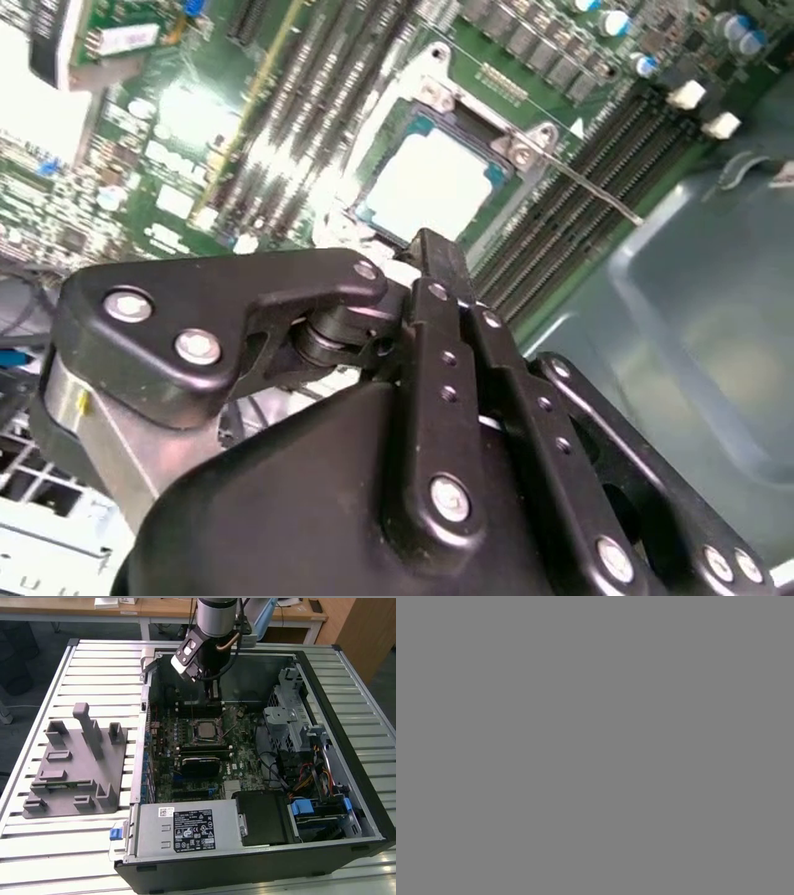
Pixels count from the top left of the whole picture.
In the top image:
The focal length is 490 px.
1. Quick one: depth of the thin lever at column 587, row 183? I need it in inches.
8.5 in
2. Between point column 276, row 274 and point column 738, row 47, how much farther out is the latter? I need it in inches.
3.4 in
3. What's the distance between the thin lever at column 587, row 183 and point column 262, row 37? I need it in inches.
5.8 in
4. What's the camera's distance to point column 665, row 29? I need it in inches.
7.3 in
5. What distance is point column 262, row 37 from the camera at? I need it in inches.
7.4 in
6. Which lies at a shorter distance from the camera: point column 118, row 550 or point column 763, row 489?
Point column 763, row 489
